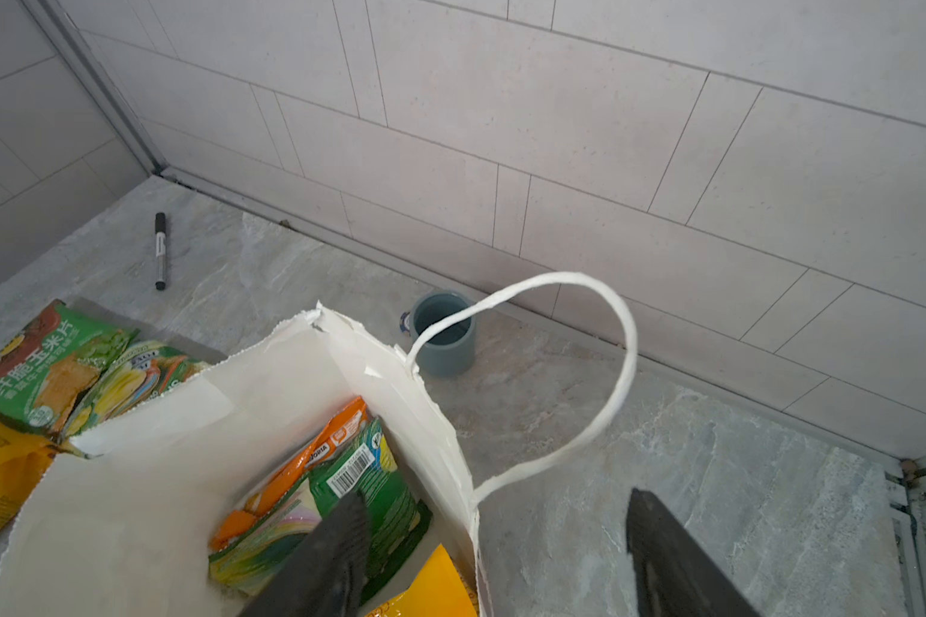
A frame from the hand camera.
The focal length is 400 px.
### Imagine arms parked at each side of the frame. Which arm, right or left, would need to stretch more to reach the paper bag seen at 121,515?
right

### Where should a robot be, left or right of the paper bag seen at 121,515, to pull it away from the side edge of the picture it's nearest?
right

